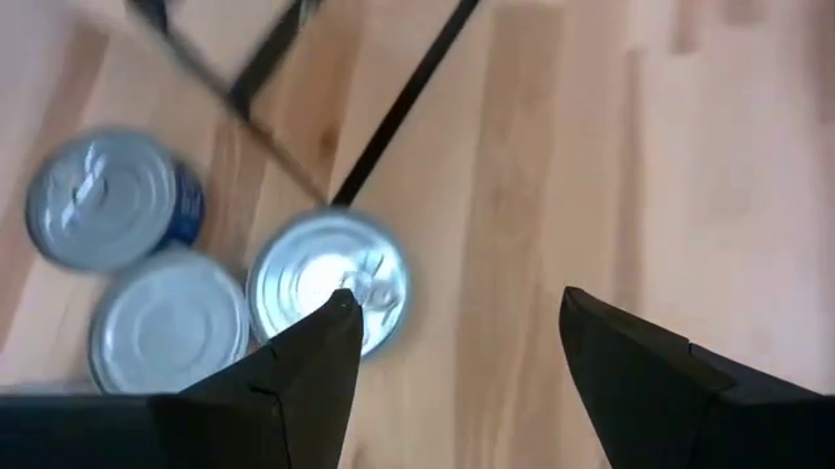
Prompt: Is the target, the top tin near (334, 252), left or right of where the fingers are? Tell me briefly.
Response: Left, I think.

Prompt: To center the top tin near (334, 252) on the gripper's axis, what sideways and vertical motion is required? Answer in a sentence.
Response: Shift 0.057 m to the left and 0.029 m down.

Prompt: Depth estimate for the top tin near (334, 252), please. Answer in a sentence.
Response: It's 0.226 m away.

